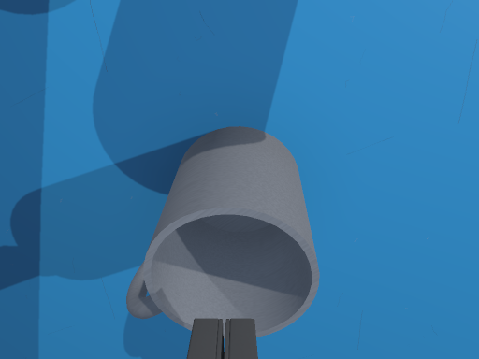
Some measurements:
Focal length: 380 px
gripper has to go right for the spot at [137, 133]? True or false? False
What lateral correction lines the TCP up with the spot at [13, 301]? Left: 16.1 centimetres
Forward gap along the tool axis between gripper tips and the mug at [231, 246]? Approx. 8.2 centimetres
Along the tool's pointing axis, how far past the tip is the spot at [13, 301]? Approx. 10.1 centimetres
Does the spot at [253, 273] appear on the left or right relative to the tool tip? Right
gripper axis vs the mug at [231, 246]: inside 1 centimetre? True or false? False
